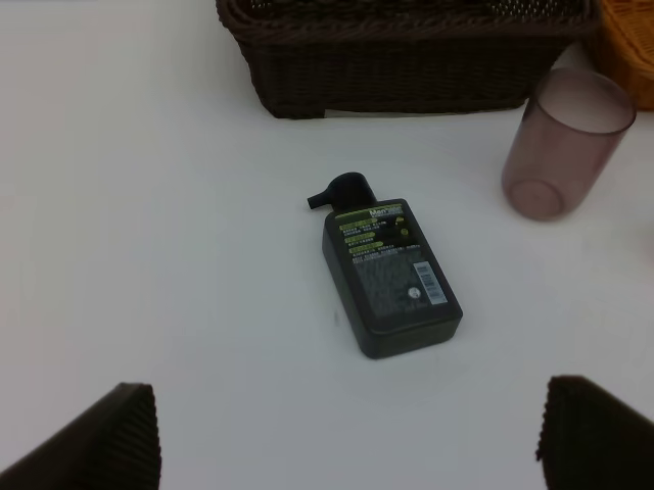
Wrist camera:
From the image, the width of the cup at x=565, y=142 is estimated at 65 mm.
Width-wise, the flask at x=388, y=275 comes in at 68 mm.
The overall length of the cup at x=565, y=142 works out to 112 mm.
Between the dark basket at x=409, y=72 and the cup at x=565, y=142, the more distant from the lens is the dark basket.
